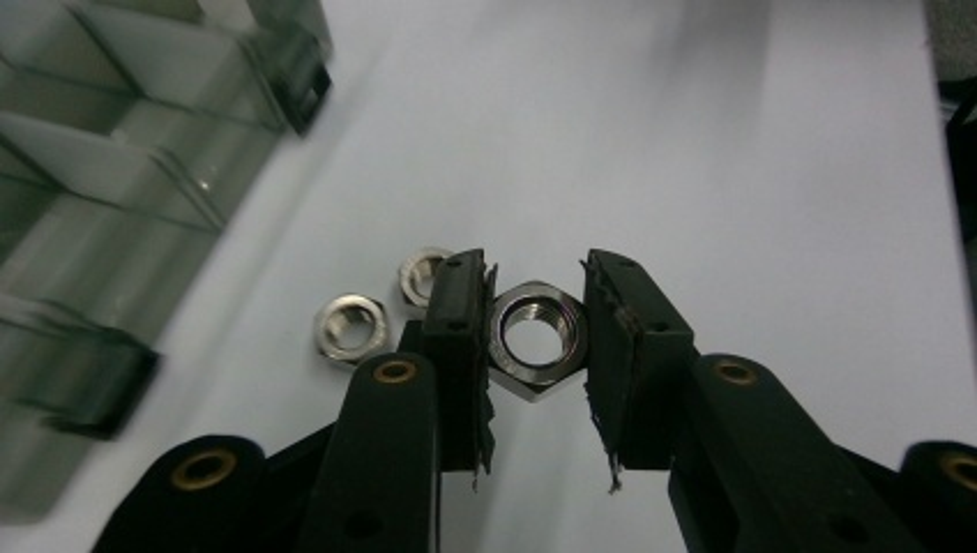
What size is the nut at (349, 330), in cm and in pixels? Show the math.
Actual size ≈ 2.0 cm
Opposite edges: (316, 330), (385, 330)
Size in the image = 385 - 316 = 69 px
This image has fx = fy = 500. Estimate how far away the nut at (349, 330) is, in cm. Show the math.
Distance = focal length × actual size / size in the image = 500 × 2.0 / 69 = 14.5 cm
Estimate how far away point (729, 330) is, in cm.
16.1
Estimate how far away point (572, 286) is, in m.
0.167
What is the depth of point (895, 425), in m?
0.149
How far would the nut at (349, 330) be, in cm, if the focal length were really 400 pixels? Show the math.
Distance = focal length × actual size / size in the image = 400 × 2.0 / 69 = 11.6 cm
